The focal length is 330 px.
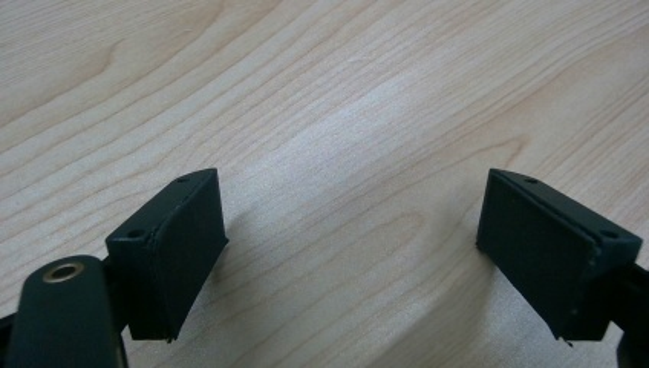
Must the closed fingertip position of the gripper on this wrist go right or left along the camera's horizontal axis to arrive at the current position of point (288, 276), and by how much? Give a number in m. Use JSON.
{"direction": "left", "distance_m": 0.020}

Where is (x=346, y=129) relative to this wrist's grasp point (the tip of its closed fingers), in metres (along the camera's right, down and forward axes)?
(-0.002, -0.027, 0.005)

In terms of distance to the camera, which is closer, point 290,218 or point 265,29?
point 290,218

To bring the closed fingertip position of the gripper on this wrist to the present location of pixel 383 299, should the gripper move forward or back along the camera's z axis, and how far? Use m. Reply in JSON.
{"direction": "back", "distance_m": 0.020}

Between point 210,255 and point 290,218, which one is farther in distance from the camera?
point 290,218

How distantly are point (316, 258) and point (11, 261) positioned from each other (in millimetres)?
90

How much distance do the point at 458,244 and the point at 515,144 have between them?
44mm

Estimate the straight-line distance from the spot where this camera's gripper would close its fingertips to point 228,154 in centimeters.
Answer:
4.6

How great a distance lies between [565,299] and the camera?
6.3 centimetres

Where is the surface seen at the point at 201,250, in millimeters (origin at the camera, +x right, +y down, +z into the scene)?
(-29, 16, 79)

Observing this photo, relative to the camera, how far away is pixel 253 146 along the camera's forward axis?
115 mm

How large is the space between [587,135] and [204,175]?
0.13 metres

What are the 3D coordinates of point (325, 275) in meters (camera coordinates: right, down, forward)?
(0.000, 0.026, 0.096)

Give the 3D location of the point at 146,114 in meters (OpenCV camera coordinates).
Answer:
(-0.066, -0.026, 0.121)

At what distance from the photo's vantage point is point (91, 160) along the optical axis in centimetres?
11.3

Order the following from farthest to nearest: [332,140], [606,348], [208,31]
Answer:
[208,31]
[332,140]
[606,348]

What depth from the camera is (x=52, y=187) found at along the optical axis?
0.11 meters

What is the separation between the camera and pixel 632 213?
105 millimetres

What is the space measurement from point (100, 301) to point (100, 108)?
0.10 m

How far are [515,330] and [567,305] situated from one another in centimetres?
3.2

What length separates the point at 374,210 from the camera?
105 mm

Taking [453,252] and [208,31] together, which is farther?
[208,31]

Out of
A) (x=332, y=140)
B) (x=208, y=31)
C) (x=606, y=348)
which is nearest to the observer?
(x=606, y=348)

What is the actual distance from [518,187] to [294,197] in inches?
2.46

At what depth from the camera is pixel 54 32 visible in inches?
5.53

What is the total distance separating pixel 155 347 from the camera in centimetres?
8.8

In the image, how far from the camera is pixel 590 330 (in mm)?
63
